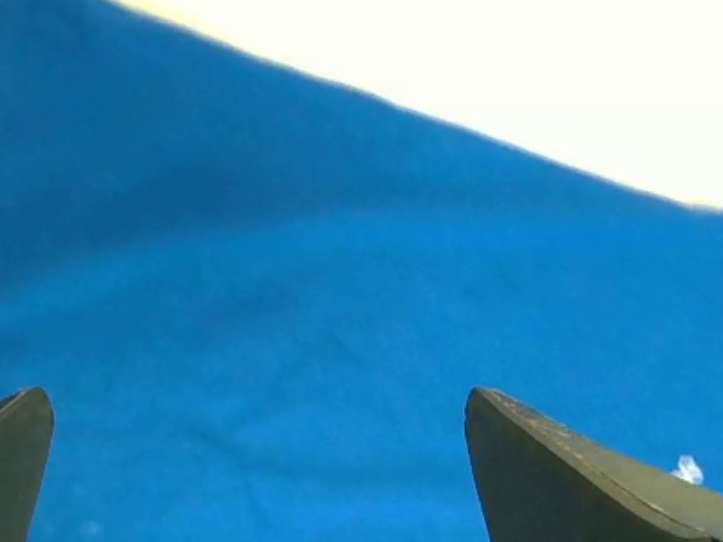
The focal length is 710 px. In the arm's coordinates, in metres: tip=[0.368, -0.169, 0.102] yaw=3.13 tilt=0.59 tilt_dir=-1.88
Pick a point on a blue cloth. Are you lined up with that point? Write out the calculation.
Blue cloth: at (255, 271)
Going straight down, the gripper lands at: (205, 290)
Gap right in the image ≈ 0.017 m
Gap up in the image ≈ 0.005 m
Image right, in the arm's axes = (cos(yaw), sin(yaw)) = (cos(3.13), sin(3.13)) = (-1.000, 0.012)
Image up, in the arm's axes = (-sin(yaw), cos(yaw)) = (-0.012, -1.000)
Move = gap right × image right + gap up × image up = 0.017 × (-1.000, 0.012) + 0.005 × (-0.012, -1.000) = (-0.017, -0.005) m
Goal = tip + move = (0.368, -0.169) + (-0.017, -0.005) = (0.351, -0.174) m
Distance to move = √((-0.017)² + (-0.005)²) = 0.018 m
Lined up (within 0.02 m)? 0.018 < 0.02, so yes
